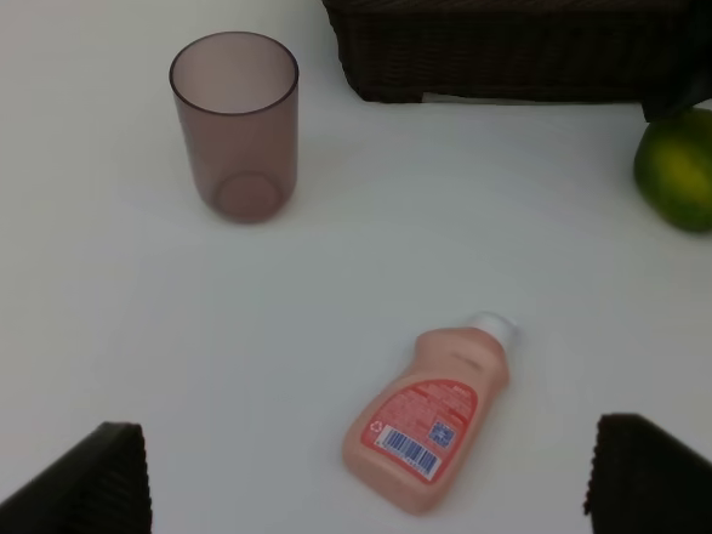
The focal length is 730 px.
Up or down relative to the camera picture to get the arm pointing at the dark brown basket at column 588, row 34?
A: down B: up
B: up
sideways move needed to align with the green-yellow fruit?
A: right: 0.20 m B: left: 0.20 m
A: right: 0.20 m
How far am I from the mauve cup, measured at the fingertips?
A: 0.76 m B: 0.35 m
B: 0.35 m
